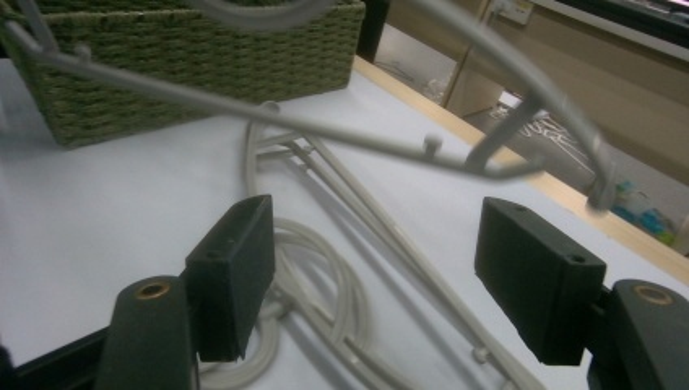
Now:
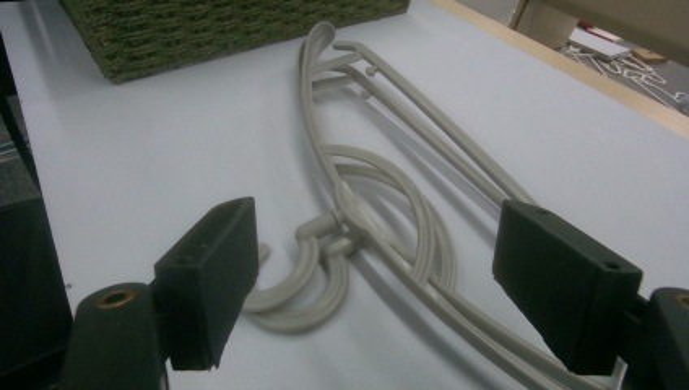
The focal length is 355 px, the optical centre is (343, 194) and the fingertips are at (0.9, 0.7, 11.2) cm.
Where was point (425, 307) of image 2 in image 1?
[341, 365]
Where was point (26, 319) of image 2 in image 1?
out of view
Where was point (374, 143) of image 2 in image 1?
[306, 210]
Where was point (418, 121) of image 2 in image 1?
[348, 192]
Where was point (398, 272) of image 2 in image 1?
[319, 333]
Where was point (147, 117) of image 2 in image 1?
[98, 184]
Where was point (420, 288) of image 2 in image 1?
[336, 348]
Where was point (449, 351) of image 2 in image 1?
out of view
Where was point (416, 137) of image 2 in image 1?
[346, 206]
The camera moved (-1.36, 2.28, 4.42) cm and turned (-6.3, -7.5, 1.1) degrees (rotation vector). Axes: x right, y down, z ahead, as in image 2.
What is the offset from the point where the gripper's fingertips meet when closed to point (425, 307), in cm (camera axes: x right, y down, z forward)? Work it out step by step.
In image 1: (341, 365)
Lens distortion: small
With the camera's turn undone = (341, 365) rotated by (6.3, 7.5, -1.1) degrees = (390, 320)
Parallax in x = 390 − 425 = -35 px
Pixels from centre = 390 − 343 = 47 px
Depth = (focal length × move right − pixels from centre × move ahead) / parallax = (355 × (-1.36) − 47 × 4.42) / (-35) = (-482.8 − 207.74) / (-35) = -690.54 / (-35) = 19.7 cm
Right of the camera = (x − centre x) × depth / focal length = (425 − 343) × 19.7 / 355 = 4.6 cm
Down from the camera = (y − centre y) × depth / focal length = (307 − 194) × 19.7 / 355 = 6.3 cm
From the fingertips = (right, down, depth) − fingertips = (4.6, 6.3, 19.7) − (0.9, 0.7, 11.2) = (3.7, 5.6, 8.5) cm
Is that point where the fingertips would close? no
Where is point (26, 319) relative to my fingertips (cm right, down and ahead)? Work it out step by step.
In image 1: out of view, so can't triangulate
Depth by eye ≈ 18.4 cm
Right of the camera ≈ -16.6 cm
Down from the camera ≈ 6.5 cm
From the fingertips = (right, down, depth) − fingertips = (-16.6, 6.5, 18.4) − (0.9, 0.7, 11.2) = (-17.5, 5.8, 7.2) cm
Is that point where the fingertips would close? no
